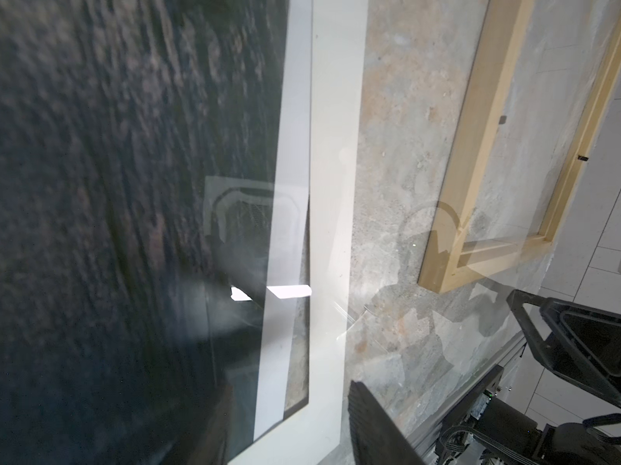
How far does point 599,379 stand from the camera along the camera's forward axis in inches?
9.68

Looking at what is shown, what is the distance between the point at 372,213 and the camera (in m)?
0.13

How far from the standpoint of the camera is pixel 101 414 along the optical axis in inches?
2.62

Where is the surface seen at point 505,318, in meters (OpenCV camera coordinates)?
(0.292, 0.123, 0.407)

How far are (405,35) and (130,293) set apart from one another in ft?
0.44

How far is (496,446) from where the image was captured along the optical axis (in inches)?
12.83

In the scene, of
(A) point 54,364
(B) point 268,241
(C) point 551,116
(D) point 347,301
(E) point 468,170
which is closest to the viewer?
(A) point 54,364

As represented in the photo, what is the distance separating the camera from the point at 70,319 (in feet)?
0.19

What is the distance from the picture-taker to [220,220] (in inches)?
3.05

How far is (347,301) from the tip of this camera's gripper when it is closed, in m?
0.05

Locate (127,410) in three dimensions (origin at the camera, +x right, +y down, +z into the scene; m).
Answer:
(-0.055, 0.050, 0.071)

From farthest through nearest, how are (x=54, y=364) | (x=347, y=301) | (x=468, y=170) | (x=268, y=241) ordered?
(x=468, y=170) > (x=347, y=301) > (x=268, y=241) > (x=54, y=364)

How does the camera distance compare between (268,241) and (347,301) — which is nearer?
(268,241)

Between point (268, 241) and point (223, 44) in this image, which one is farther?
point (268, 241)

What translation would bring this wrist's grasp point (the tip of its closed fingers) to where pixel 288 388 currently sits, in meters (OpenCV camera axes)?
(-0.003, 0.012, 0.027)

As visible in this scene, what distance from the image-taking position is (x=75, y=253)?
0.06 meters

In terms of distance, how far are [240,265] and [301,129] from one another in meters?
0.05

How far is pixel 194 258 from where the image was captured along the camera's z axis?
7.5 centimetres

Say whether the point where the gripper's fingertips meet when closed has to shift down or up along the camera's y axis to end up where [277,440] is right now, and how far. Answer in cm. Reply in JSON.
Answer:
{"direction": "down", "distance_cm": 3.9}

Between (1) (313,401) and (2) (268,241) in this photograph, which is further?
(1) (313,401)

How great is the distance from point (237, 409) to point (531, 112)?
11.84 inches

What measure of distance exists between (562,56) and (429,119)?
0.21m

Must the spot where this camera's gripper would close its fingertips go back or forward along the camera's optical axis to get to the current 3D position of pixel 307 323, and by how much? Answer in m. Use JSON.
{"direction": "forward", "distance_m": 0.026}

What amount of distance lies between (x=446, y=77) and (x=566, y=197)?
354 millimetres

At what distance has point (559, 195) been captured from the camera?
374 mm

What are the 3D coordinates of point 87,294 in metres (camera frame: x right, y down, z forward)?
(-0.055, 0.014, 0.059)
